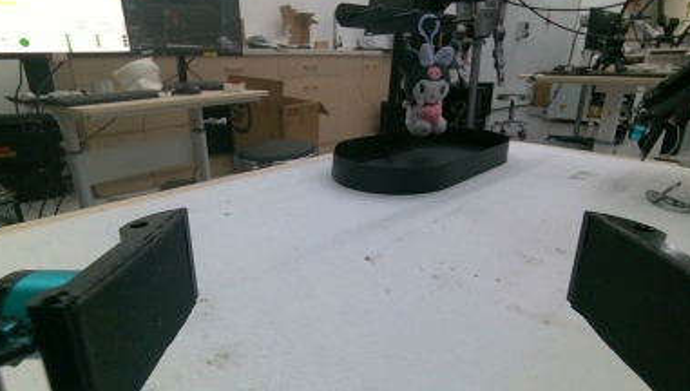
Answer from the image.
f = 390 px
### Work out how far the spot at pixel x=53, y=131 is from the camera's viewpoint. Use millimeters. No need to be exact.
2193mm

### Relative to the camera, is the spot at pixel x=377, y=245 farther off than the spot at pixel x=76, y=93?
Nope

### How far off is the spot at pixel x=515, y=346 from whoever took this picture, in millimeters? No need to be exact.
196mm

### How far are the spot at pixel x=343, y=85 and the spot at pixel x=377, y=245 from each other, in millimeters? No need to be exact.
3069mm

### Check which of the spot at pixel x=424, y=190 and the spot at pixel x=332, y=384 is farther from the camera.
The spot at pixel x=424, y=190

